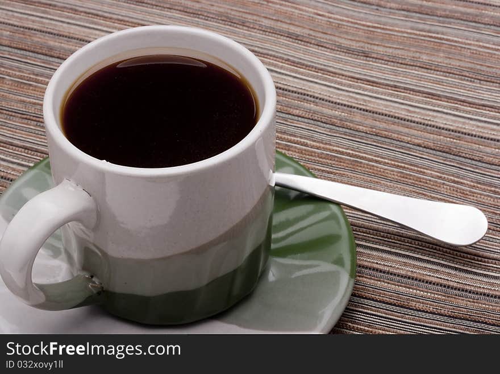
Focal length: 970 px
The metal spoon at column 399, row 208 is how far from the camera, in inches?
14 in.

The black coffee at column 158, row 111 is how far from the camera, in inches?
12 in.

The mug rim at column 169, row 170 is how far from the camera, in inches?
11 in.

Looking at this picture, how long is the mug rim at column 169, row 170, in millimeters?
69 mm.

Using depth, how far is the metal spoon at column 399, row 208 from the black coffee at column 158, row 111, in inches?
4 in.

